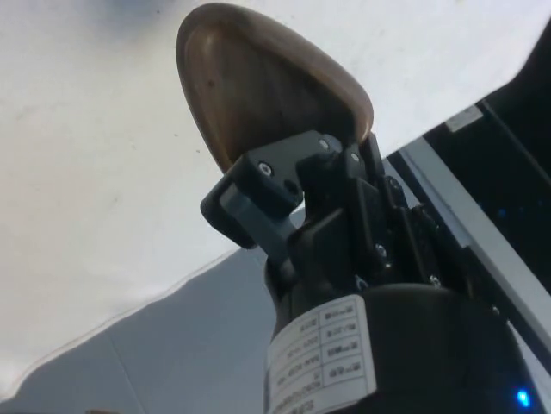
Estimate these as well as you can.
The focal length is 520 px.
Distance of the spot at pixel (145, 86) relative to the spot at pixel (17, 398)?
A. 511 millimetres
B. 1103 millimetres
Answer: B
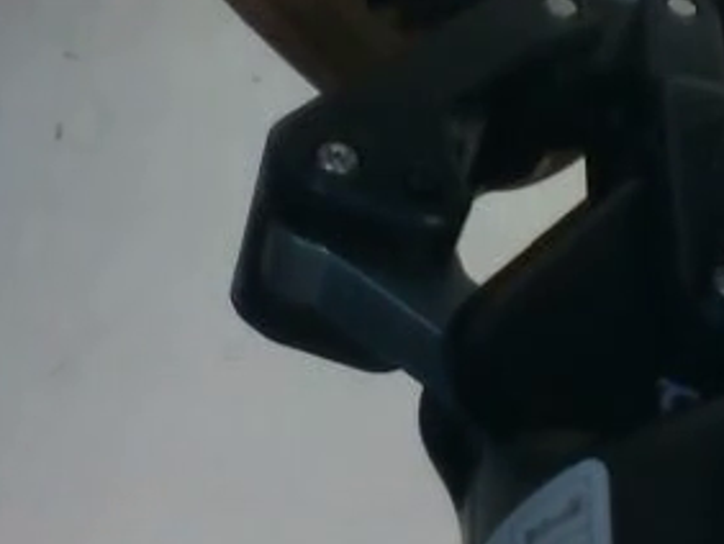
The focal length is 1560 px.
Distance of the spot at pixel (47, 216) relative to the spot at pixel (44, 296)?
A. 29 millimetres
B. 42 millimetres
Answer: A
